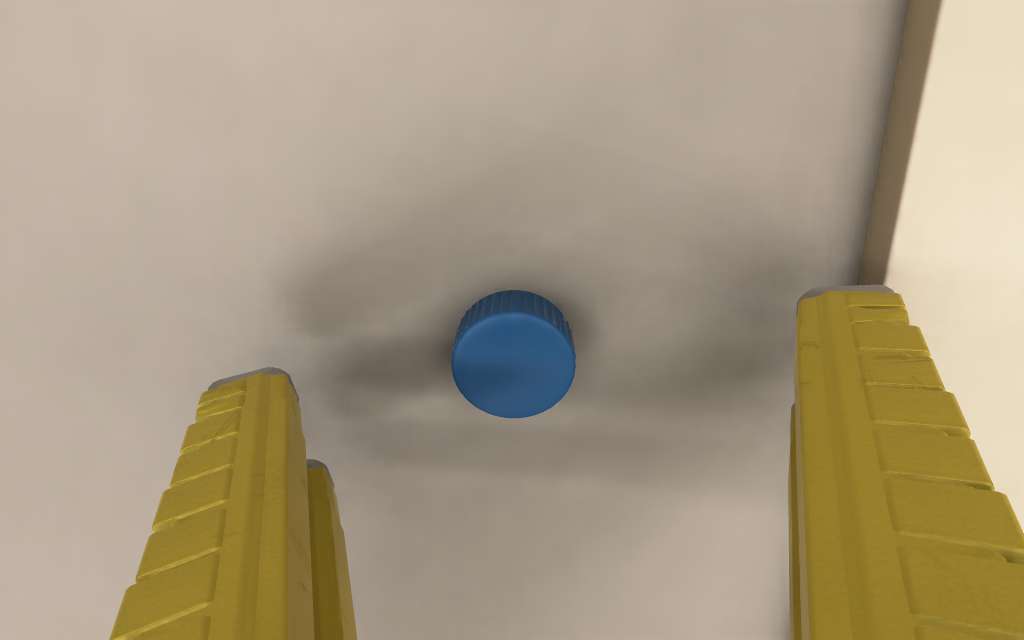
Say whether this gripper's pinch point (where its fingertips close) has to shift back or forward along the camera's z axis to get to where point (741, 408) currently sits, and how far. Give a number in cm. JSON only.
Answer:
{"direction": "forward", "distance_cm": 2.7}

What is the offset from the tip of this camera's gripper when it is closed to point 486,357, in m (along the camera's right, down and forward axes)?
(-0.015, -0.011, 0.003)

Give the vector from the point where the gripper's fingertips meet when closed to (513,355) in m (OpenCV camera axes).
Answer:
(-0.008, -0.012, 0.003)

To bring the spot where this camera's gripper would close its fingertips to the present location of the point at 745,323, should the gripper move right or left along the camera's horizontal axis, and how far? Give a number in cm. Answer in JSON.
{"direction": "right", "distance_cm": 5.9}

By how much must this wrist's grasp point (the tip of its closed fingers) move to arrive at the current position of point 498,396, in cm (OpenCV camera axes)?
(-1.2, 0.0, 0.9)

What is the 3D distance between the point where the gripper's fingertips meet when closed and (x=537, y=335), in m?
0.02

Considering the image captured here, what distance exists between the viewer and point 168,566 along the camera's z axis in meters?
0.08

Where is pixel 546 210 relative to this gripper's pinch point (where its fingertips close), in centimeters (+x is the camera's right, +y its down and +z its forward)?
(0.1, -5.0, 0.0)

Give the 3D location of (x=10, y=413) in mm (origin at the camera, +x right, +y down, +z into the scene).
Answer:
(-161, 30, 178)

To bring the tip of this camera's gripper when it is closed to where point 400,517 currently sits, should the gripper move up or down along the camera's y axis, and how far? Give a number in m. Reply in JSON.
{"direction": "down", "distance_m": 0.048}

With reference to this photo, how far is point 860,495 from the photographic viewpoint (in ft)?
0.24

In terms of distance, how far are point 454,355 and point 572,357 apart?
1.24 inches

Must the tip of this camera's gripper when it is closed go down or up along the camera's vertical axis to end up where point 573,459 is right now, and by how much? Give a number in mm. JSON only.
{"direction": "down", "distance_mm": 25}

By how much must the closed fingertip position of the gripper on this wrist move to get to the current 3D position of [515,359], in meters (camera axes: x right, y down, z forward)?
(-0.007, -0.010, 0.003)

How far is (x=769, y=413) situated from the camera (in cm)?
17.3

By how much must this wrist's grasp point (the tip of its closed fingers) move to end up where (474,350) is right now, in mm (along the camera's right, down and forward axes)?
(-18, -13, 2)

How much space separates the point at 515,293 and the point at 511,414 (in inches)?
1.34

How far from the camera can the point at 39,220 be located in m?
0.15

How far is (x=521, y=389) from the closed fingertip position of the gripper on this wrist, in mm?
10

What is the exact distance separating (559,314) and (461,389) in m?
0.03
